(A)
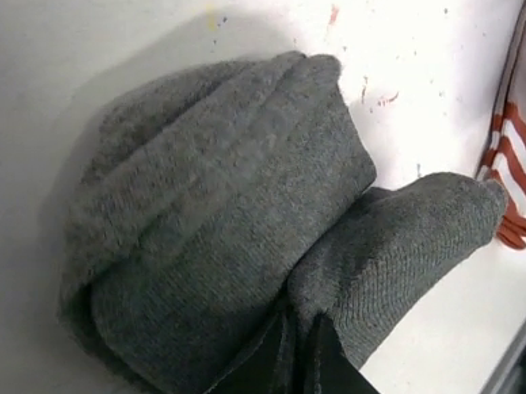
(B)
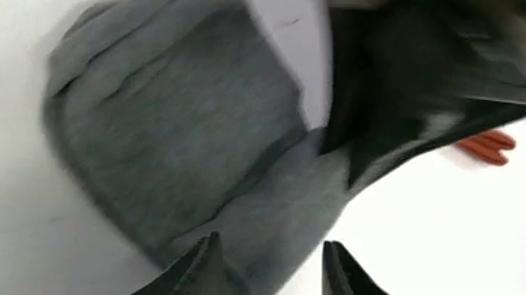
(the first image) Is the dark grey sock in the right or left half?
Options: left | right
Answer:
right
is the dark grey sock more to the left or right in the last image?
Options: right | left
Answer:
left
